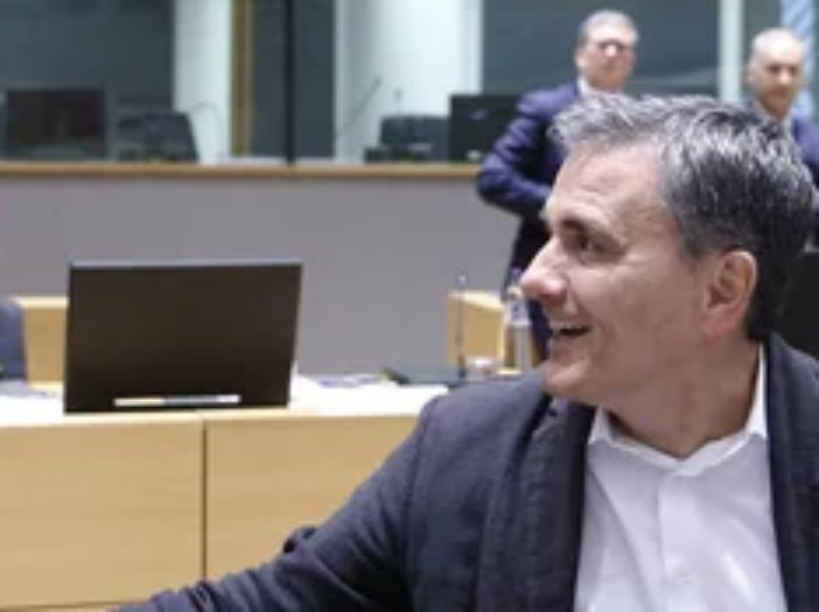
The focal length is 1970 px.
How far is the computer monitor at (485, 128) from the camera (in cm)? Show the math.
Edges: (447, 116), (514, 116)
True span ≈ 27.8 cm
Span in pixels = 514 − 447 = 67 px
Distance from the camera = focal length × true span ÷ span in pixels = 1970 × 27.8 ÷ 67 = 817.4 cm
